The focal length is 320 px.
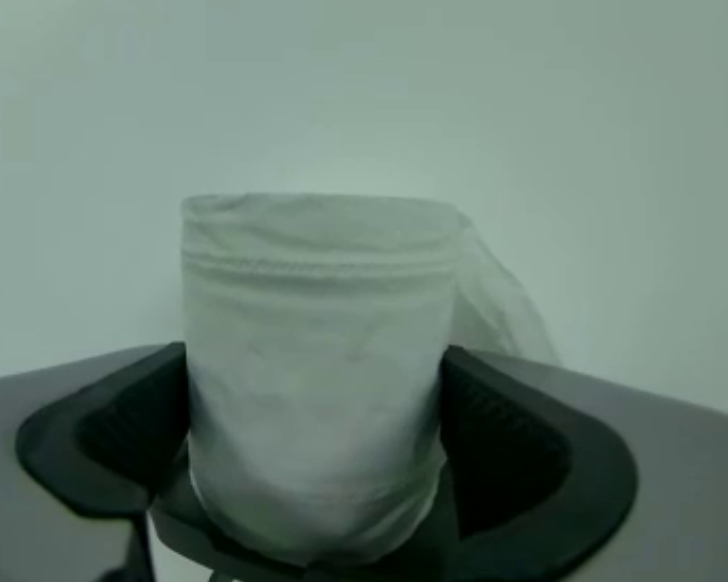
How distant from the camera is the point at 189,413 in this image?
8.5 centimetres

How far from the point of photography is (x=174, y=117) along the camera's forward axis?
15.4 cm

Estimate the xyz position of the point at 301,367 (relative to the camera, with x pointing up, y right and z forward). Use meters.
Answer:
(-0.016, -0.013, 0.068)

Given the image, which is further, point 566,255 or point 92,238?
point 92,238

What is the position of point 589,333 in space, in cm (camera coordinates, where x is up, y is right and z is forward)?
(-2.5, 10.7, 14.6)

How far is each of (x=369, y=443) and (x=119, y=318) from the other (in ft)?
0.66

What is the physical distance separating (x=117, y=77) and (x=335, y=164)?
0.19m

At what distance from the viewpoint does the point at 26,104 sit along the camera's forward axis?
0.17 metres

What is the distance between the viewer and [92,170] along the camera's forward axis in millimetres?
171

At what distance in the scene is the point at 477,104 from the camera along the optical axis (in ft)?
0.43

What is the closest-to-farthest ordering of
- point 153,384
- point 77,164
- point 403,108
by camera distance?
point 153,384, point 403,108, point 77,164

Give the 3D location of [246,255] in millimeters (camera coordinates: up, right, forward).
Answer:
(7, -24, 63)

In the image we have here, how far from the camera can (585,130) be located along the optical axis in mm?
126

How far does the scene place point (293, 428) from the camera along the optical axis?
7.3 centimetres

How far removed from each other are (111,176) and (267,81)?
0.14 m

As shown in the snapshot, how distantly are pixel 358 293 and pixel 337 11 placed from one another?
161 millimetres

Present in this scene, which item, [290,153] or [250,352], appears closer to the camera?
[250,352]

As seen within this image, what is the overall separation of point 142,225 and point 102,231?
4.3 cm

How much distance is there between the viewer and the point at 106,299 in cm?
18.8

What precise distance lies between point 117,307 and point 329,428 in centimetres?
19.6

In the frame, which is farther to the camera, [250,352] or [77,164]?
[77,164]

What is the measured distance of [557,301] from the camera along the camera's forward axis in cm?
14.5

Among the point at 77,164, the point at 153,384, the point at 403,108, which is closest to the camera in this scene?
the point at 153,384
